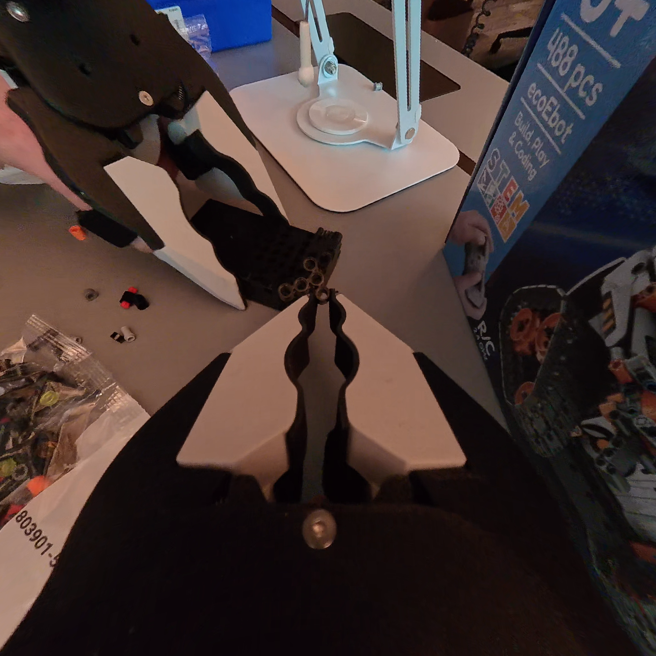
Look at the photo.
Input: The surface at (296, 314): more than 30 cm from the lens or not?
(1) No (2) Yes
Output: 1
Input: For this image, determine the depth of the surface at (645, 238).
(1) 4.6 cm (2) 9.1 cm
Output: 2
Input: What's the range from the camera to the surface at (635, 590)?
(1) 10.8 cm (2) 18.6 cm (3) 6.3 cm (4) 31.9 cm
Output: 1
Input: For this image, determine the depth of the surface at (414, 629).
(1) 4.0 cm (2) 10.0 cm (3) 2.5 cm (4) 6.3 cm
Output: 1
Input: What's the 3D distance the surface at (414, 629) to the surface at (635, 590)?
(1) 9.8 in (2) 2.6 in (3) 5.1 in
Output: 3
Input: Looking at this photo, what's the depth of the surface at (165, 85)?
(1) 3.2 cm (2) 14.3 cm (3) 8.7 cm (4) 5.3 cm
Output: 2
